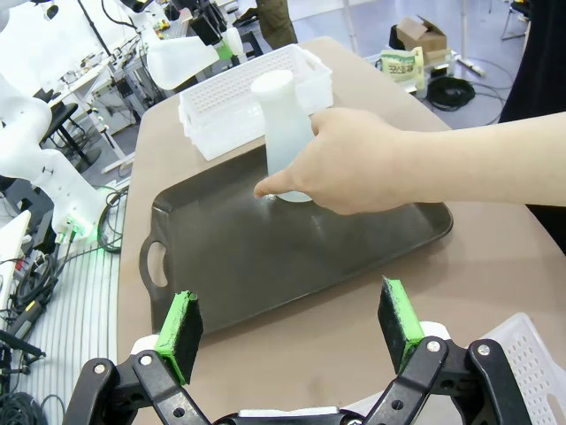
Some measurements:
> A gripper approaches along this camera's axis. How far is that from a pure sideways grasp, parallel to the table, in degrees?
47 degrees.
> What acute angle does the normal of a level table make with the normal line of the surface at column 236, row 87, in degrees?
86 degrees.
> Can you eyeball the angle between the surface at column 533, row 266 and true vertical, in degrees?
90 degrees.
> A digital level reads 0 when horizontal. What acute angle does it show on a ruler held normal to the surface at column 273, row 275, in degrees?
90 degrees.
